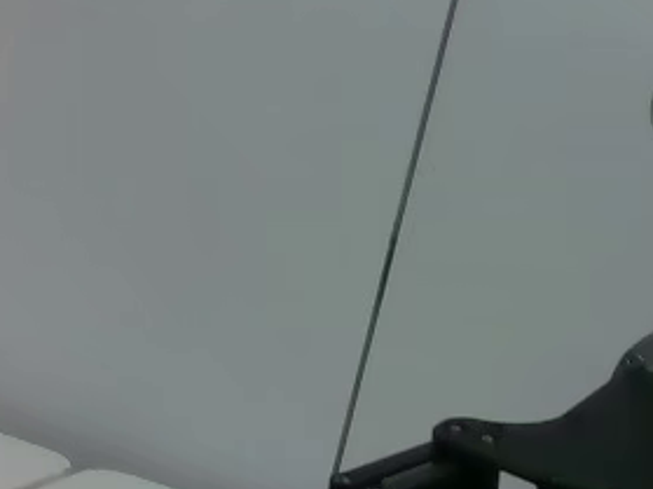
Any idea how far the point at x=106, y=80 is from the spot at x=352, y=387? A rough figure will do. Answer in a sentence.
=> Measured point to point, the point at x=106, y=80 and the spot at x=352, y=387 are 249 millimetres apart.
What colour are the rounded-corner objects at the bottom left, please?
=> They are white.
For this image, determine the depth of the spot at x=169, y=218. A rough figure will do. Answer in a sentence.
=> The distance from the camera to the spot at x=169, y=218 is 901 millimetres.
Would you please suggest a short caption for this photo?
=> Thin rod against a plain backdrop
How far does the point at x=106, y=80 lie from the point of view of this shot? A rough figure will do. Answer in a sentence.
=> The depth of the point at x=106, y=80 is 905 millimetres.
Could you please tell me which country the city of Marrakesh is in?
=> Marrakesh is in Morocco.
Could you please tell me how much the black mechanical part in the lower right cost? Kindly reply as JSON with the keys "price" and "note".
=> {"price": null, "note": "The price can't be determined from the photo."}
